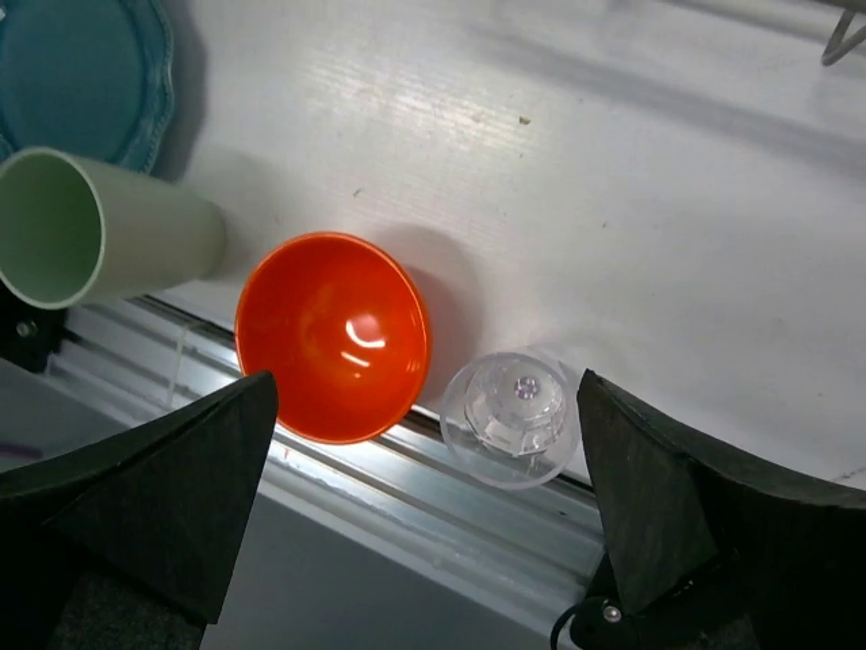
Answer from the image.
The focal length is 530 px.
Operator: Would at least one of these be false in the camera view: 'the cup is left of the gripper', 'the gripper is right of the cup'?
Robot: no
Operator: In the camera's view, which way, right or left, should the cup be pushed to move it toward the gripper?
Robot: right
